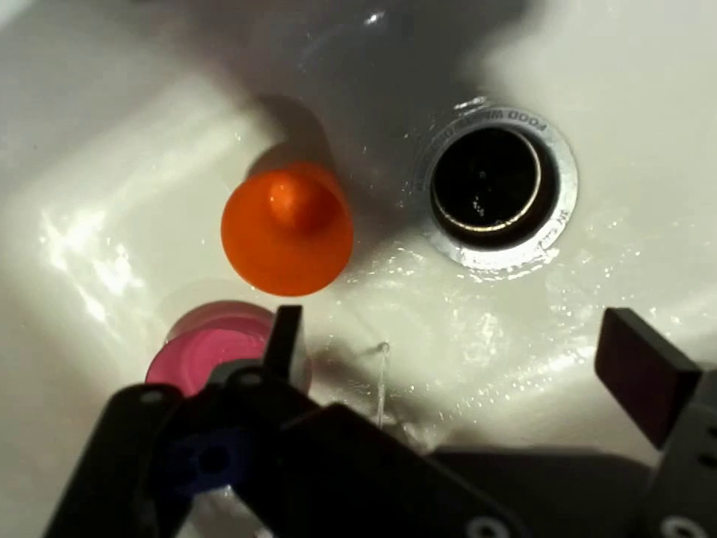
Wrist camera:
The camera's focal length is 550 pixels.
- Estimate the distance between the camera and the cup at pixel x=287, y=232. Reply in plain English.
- Depth: 319 mm.
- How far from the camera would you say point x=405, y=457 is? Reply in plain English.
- I'd estimate 87 mm.
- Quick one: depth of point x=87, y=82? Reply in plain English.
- I'd say 365 mm.
